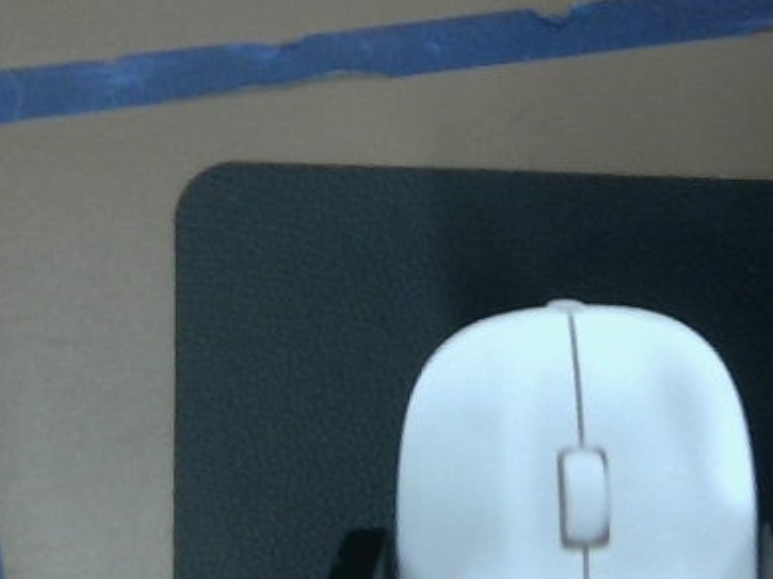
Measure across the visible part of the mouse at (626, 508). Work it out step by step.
Actual size ≈ 5.9 cm
Edge pixels: (396, 508), (756, 508)
Apparent size = 756 - 396 = 360 px
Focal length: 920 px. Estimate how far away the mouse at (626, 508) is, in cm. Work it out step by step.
Distance = focal length * actual size / apparent size = 920 * 5.9 / 360 = 15.1 cm
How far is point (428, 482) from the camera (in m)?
0.150
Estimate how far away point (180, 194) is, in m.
0.179
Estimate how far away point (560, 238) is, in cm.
18.1
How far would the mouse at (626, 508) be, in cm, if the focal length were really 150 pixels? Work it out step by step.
Distance = focal length * actual size / apparent size = 150 * 5.9 / 360 = 2.5 cm
